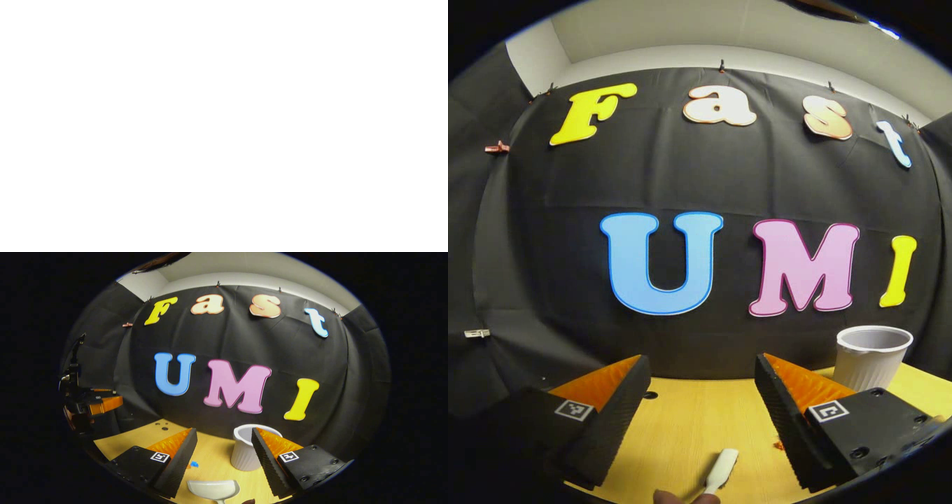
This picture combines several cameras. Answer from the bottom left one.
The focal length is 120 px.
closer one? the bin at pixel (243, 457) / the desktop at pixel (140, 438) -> the bin
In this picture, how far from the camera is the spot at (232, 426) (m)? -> 0.71 meters
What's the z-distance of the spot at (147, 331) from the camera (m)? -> 0.60 meters
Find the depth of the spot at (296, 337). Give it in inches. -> 19 inches
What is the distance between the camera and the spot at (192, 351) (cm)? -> 62 centimeters
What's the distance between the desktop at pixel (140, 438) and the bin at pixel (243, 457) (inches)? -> 25 inches
